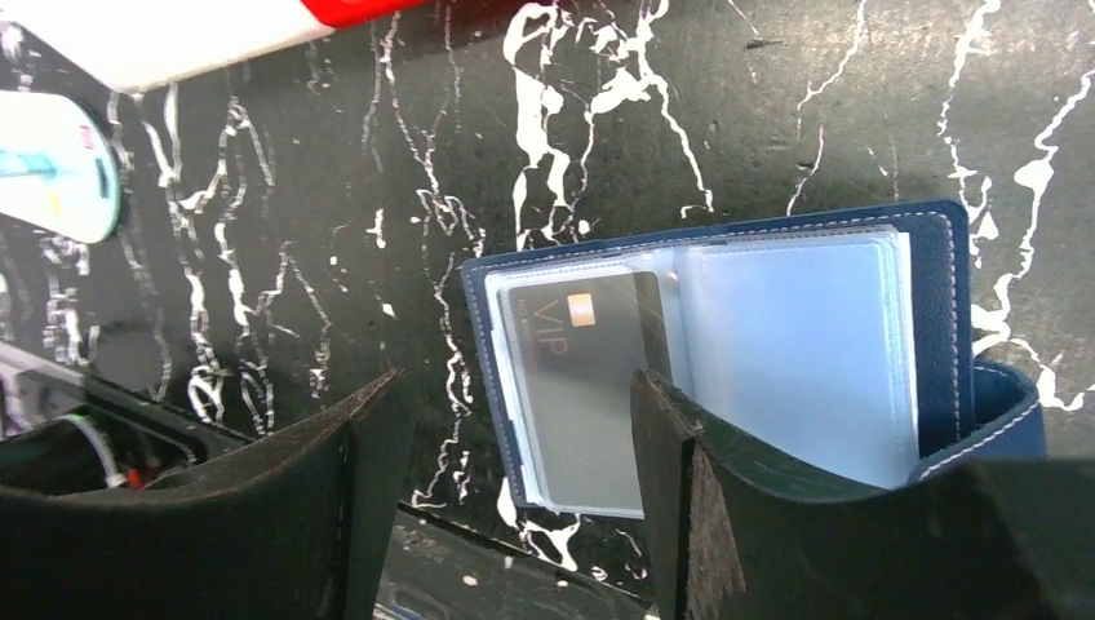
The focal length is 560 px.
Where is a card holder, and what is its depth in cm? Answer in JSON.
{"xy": [910, 373], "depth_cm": 13.7}
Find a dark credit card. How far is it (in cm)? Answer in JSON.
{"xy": [586, 322], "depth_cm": 19.1}
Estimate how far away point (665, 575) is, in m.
0.111
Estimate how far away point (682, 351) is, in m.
0.179
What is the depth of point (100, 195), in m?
0.306
